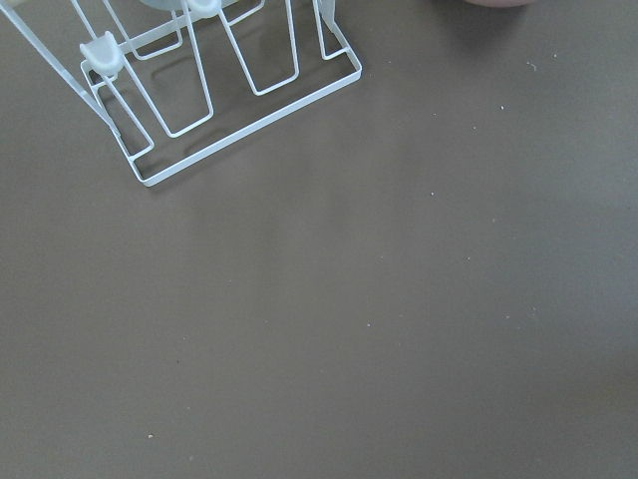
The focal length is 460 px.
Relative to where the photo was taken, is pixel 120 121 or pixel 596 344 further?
pixel 120 121

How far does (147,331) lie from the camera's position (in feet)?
1.30

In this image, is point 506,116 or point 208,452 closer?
point 208,452

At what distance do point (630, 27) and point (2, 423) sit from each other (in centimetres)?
68.2

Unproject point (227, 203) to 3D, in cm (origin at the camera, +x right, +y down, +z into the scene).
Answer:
(-8.2, -3.5, 41.7)

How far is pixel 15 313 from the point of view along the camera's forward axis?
1.296ft

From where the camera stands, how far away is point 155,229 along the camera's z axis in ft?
1.35

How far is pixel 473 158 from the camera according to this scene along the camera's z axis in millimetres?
430

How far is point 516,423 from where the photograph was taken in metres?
0.39

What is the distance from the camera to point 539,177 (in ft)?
1.41

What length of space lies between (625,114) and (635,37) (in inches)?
3.35

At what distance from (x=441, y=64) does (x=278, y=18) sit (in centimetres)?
16.4

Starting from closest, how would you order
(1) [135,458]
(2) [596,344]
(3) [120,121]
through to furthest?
(1) [135,458], (2) [596,344], (3) [120,121]

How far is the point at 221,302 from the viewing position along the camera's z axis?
401mm

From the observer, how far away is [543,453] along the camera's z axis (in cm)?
38.4

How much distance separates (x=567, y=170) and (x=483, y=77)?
4.63 inches

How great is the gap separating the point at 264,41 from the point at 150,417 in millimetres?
355

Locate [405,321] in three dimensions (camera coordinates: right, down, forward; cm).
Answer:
(7.4, 6.9, 40.2)

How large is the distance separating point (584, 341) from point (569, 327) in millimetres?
17

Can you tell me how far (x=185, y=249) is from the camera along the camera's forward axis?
16.09 inches

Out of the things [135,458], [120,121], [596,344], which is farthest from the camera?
[120,121]

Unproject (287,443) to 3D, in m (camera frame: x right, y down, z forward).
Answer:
(-0.026, 0.166, 0.382)
